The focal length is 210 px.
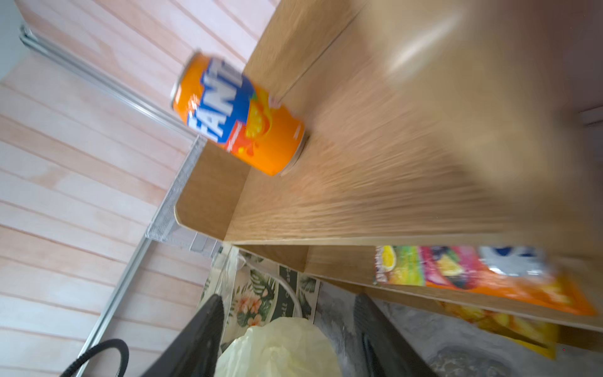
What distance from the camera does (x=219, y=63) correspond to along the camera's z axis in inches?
6.70

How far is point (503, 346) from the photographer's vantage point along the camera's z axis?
26.3cm

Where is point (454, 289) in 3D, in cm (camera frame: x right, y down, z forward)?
(14.3, 8.3, 18.0)

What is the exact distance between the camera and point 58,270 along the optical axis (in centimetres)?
59.3

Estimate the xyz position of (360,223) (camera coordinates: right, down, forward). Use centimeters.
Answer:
(3.8, 1.9, 11.0)

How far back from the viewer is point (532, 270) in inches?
5.53

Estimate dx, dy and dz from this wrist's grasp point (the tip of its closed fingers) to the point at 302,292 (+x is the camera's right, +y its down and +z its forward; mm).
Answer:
(40, 197, 423)

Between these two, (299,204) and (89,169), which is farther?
(89,169)

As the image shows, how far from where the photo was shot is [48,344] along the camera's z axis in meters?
0.565

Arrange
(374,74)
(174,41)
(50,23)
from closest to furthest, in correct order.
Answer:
(374,74) < (174,41) < (50,23)

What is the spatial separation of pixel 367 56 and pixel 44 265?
89.7 centimetres

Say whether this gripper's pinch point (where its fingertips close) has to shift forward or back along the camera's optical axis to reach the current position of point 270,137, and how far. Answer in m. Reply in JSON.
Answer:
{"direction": "forward", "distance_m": 0.093}

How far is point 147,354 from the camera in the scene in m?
0.665

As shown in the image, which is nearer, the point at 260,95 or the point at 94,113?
the point at 260,95

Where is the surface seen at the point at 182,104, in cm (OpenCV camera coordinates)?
(-8.3, -6.0, 16.8)

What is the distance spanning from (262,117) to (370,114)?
8.8 cm

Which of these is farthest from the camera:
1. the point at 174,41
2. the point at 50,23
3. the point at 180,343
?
the point at 50,23

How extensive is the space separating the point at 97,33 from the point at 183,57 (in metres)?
0.238

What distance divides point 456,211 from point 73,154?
912 millimetres

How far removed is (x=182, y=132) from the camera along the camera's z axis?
0.782 metres

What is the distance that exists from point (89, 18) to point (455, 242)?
2.566 feet

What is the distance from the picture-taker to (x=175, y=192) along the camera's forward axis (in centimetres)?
66.4

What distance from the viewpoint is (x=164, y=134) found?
0.769m

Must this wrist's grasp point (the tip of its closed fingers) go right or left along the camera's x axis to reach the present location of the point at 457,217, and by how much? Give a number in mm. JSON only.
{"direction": "right", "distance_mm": 61}

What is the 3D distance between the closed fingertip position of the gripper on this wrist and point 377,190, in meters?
0.070

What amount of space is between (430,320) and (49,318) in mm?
917

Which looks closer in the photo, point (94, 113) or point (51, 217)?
point (51, 217)
